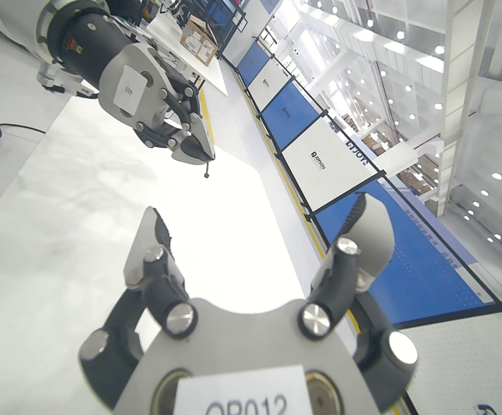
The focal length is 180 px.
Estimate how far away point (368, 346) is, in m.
0.066
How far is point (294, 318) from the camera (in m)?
0.056
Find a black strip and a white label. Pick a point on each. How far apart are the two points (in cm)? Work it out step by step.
Black strip: at (344, 195), depth ≈ 192.3 cm
White label: at (128, 94), depth ≈ 16.3 cm
Gap across the image ≈ 102.1 cm
Depth gap = 192.3 − 16.3 = 176.0 cm
Total distance = √(gap across the image² + depth gap²) = √(102.1² + 176.0²) = 203.5 cm
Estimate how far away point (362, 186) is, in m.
1.823
